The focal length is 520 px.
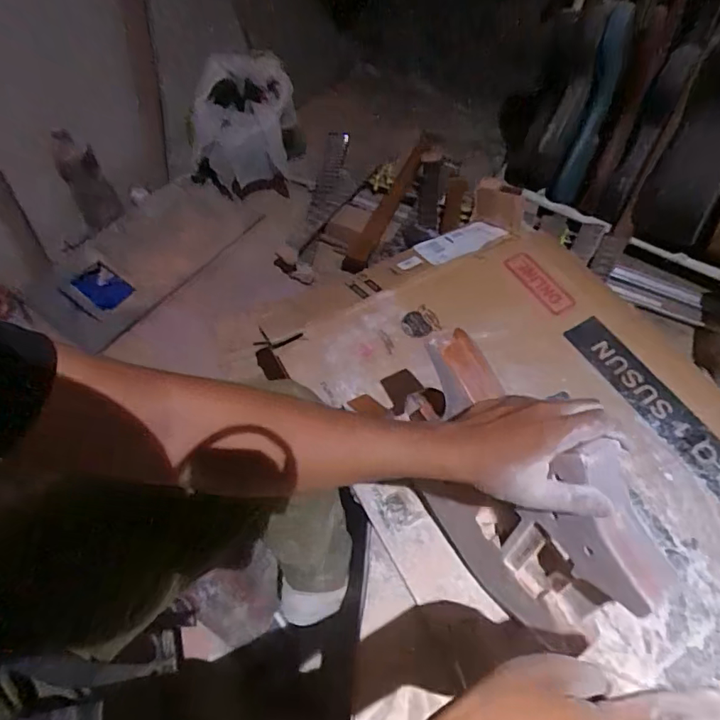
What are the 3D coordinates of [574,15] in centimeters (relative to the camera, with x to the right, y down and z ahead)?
(49.7, -79.8, 119.7)

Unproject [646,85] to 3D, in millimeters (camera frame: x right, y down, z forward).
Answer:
(683, -655, 1230)

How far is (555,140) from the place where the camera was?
137.3 centimetres

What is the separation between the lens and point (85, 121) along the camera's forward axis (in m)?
1.313

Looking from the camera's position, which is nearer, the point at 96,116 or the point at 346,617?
the point at 346,617

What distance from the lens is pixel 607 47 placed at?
120.8 centimetres

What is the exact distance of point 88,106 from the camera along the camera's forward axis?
1.289 metres

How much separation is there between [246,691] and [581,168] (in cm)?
141.3

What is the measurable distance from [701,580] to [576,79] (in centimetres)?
117.0

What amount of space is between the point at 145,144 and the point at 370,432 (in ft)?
4.314

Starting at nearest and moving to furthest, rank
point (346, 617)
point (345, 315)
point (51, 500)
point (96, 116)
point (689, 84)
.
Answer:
1. point (51, 500)
2. point (345, 315)
3. point (346, 617)
4. point (689, 84)
5. point (96, 116)

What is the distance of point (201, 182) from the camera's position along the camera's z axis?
147.6 cm

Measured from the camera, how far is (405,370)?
0.784 m

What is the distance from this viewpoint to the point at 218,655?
0.930 m

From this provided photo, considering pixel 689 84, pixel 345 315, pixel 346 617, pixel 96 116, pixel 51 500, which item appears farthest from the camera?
pixel 96 116

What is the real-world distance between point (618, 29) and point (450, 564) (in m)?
1.237

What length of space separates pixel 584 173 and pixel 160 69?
1116 mm

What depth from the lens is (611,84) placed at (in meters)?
1.236

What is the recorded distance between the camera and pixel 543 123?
54.80 inches

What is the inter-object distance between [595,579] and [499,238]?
2.006ft

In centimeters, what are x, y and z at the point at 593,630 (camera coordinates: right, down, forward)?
(23.3, 27.0, 51.6)

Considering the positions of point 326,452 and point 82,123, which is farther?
point 82,123

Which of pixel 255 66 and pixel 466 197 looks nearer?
pixel 255 66
